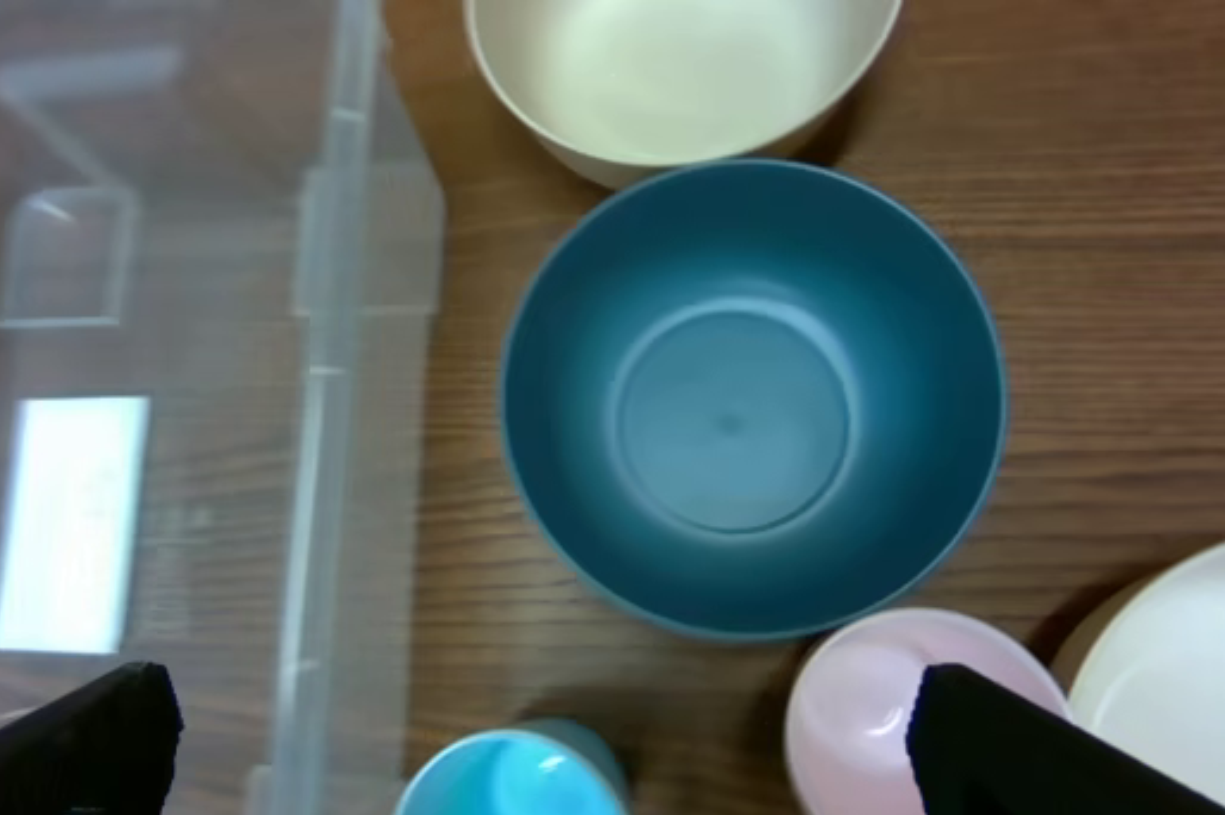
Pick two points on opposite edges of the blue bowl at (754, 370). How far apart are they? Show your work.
True span ≈ 16.7 cm
Edges: (504, 400), (1004, 400)
Span in pixels = 1004 - 504 = 500 px
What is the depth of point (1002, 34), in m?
0.33
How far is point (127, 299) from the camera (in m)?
0.39
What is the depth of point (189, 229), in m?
0.39
